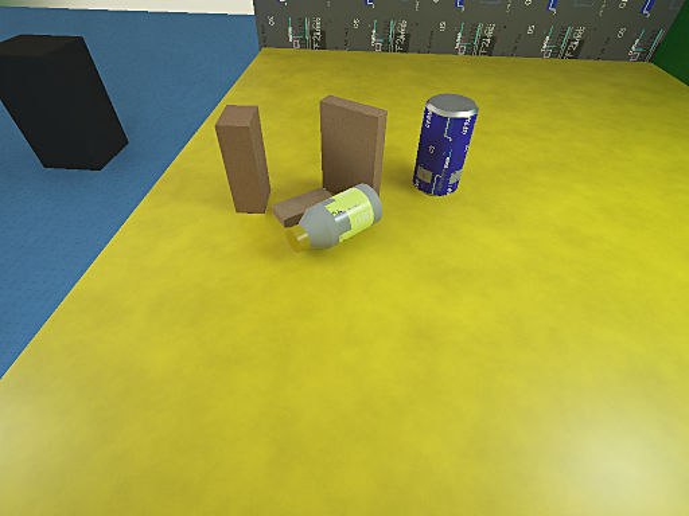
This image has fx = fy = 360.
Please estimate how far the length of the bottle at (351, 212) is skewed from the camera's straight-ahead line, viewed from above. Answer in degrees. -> 50
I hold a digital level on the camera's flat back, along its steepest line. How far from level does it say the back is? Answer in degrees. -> 45
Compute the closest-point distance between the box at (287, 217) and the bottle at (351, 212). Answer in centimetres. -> 1.9
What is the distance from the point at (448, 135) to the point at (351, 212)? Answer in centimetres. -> 16.1
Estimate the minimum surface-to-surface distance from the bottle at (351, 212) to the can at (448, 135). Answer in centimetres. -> 10.1
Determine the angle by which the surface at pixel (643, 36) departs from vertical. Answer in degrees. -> 0
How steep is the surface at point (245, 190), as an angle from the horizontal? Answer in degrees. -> 90
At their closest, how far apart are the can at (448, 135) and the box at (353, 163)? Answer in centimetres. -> 6.2
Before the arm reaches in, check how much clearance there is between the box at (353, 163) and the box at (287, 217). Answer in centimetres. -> 1.1
